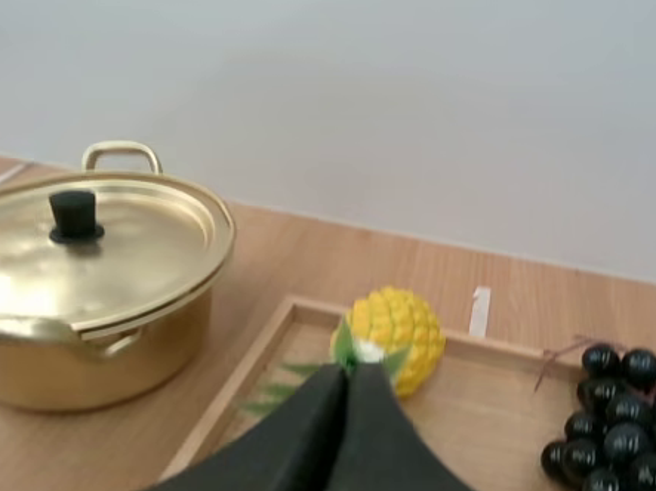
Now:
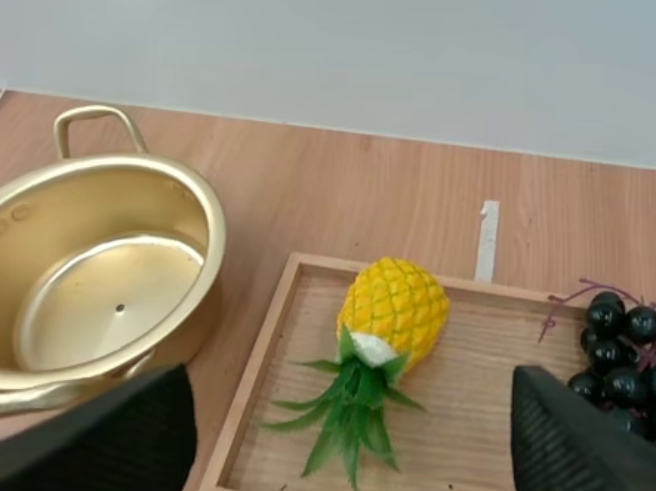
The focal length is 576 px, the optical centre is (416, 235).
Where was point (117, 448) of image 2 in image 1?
on the gripper
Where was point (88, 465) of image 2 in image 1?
on the gripper
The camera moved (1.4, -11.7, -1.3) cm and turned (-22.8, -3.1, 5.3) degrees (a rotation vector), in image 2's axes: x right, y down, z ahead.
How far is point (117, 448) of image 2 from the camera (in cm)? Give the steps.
Same point in image 1: it moves with the camera, so can't triangulate
Depth ~ 8.8 cm
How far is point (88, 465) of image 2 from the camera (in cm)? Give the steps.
Same point in image 1: it moves with the camera, so can't triangulate
Depth ~ 8.1 cm
